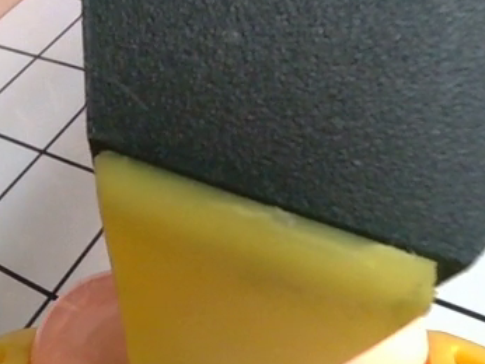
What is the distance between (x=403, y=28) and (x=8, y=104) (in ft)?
1.714

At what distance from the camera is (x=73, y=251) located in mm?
388

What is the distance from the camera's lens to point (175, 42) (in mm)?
43

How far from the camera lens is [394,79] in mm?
42

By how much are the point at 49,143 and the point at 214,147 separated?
1.468ft

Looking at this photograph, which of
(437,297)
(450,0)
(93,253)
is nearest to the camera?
(450,0)

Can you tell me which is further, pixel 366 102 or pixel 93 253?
pixel 93 253

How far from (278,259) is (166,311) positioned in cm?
1.6

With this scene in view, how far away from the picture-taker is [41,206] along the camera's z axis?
1.372 feet

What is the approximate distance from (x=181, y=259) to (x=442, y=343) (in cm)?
5.0

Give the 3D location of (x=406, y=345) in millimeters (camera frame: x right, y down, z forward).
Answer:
(22, 22, 77)

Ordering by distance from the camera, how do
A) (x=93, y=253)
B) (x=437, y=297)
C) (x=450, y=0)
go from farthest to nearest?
(x=93, y=253) → (x=437, y=297) → (x=450, y=0)

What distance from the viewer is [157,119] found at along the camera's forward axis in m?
0.046

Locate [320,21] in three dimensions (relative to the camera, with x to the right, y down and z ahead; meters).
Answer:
(0.006, -0.012, 0.041)

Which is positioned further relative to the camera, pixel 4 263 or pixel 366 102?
pixel 4 263

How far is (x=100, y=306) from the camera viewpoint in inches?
2.98

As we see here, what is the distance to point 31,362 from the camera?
76 millimetres

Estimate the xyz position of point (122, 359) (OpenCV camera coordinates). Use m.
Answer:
(-0.016, 0.023, 0.072)

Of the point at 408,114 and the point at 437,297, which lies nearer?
the point at 408,114

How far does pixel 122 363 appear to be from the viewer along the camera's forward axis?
0.072 meters

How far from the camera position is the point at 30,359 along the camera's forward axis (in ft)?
0.254

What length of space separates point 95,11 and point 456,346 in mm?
69
